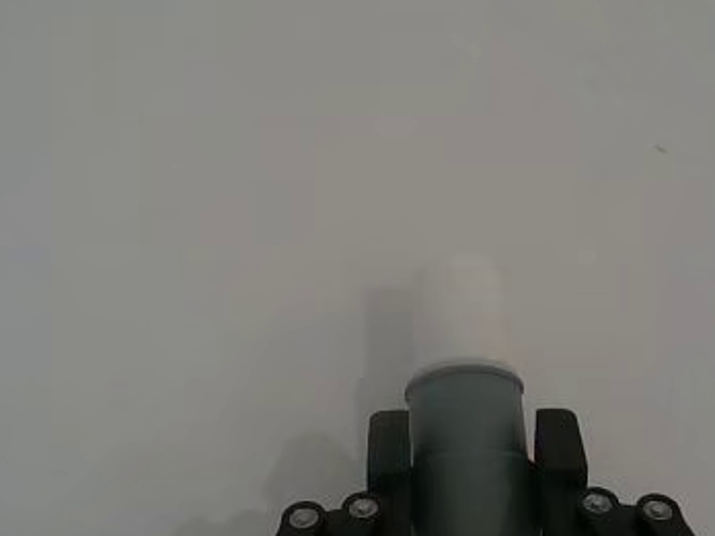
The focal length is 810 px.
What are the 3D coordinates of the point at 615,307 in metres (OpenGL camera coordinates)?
(0.065, -0.010, -0.198)

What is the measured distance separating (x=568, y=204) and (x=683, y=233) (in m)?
0.032

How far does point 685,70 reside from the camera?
0.245 metres

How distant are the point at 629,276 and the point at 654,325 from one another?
1.5cm

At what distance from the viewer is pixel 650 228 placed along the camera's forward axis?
0.211 meters

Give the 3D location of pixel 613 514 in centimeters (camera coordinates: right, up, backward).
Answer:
(4.6, -4.4, -13.7)

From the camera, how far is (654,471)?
0.571 feet

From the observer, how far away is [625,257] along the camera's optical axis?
0.206 meters

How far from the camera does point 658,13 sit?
260mm

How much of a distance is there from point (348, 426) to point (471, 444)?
52 millimetres

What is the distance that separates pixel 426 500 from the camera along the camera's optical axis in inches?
5.97

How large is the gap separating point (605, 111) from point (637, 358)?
8.2cm

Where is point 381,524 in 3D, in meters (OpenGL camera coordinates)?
(0.004, -0.046, -0.141)

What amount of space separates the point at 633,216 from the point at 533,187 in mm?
28

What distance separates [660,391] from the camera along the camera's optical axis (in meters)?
0.185

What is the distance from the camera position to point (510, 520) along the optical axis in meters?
0.145

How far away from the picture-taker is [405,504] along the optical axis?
0.146 meters
